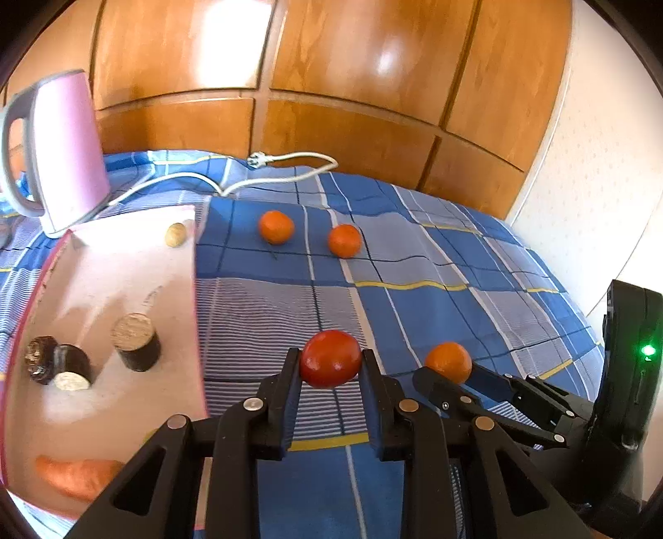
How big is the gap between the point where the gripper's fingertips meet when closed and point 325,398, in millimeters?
56

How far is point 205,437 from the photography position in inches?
2.55

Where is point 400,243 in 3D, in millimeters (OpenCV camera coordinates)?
(100, -64, 344)

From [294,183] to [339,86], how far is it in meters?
0.218

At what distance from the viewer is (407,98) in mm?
395

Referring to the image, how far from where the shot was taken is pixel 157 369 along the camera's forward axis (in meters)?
0.146

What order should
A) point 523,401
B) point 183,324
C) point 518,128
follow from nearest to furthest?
point 523,401 → point 183,324 → point 518,128

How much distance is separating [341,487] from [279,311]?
0.149 m

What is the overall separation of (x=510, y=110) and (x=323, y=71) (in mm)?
487

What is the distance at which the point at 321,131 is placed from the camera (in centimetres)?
42.9

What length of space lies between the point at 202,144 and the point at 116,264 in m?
0.317

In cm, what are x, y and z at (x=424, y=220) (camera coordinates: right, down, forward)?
(17.5, -12.6, 43.2)

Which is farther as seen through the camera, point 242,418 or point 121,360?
point 121,360

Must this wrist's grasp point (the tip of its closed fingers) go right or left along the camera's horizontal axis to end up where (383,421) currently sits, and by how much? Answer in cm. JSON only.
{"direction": "right", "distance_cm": 1.8}

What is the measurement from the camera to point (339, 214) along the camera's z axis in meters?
0.361

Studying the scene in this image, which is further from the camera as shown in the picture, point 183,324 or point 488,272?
point 488,272

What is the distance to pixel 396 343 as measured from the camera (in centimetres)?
21.8

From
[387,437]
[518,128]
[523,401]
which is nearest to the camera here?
[387,437]

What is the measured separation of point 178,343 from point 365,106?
19.68 inches

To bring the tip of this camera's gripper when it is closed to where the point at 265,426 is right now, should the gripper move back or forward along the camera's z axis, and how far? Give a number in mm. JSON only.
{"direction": "back", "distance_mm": 60}

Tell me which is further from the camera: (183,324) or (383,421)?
(183,324)

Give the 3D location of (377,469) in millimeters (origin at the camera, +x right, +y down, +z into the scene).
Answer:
(32, 118, 135)

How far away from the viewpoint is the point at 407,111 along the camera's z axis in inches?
16.36

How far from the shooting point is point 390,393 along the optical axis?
0.280ft

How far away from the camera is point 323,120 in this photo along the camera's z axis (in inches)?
16.20

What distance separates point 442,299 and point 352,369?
21.4 cm

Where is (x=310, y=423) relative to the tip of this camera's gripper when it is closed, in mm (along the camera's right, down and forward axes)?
(-12, 54, 21)
